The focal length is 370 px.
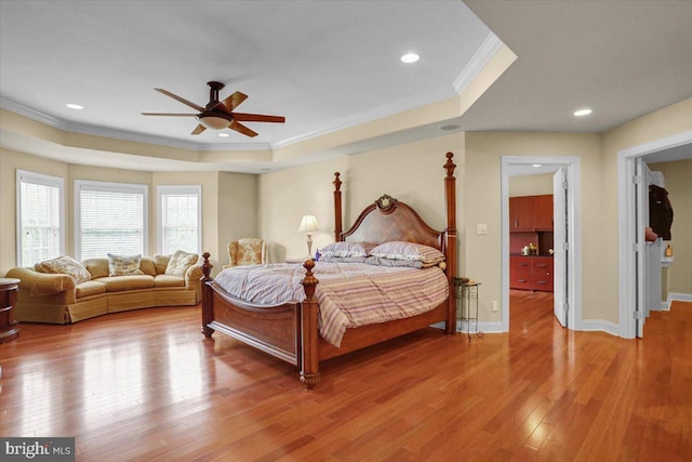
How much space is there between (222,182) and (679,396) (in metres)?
6.85

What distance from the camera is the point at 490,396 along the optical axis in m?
2.65

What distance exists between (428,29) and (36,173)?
5997 millimetres

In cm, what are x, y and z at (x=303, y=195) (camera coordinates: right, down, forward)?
(-76, -63, 648)

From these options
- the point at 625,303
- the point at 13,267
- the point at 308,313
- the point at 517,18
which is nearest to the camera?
the point at 517,18

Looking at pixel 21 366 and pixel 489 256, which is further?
pixel 489 256

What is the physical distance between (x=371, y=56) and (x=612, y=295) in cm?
378

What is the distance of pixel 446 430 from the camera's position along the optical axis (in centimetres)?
222

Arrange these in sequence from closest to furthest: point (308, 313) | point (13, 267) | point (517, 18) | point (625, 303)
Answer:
point (517, 18), point (308, 313), point (625, 303), point (13, 267)

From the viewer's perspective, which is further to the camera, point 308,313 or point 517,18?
point 308,313

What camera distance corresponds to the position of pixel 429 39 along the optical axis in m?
2.80

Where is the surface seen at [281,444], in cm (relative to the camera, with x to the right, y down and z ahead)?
(-37, 122, 209)

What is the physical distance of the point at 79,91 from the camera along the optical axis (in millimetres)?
3812

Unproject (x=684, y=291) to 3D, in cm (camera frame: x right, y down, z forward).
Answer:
(561, 100, 605)

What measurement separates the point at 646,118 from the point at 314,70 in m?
3.38

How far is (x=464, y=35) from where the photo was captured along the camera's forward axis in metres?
2.75

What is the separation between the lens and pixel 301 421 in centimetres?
234

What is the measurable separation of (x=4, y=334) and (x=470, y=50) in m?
5.60

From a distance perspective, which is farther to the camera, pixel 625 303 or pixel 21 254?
pixel 21 254

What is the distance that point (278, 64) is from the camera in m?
3.24

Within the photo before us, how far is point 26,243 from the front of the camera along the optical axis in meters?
5.38

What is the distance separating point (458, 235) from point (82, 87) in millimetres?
4338

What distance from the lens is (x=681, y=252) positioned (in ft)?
19.8
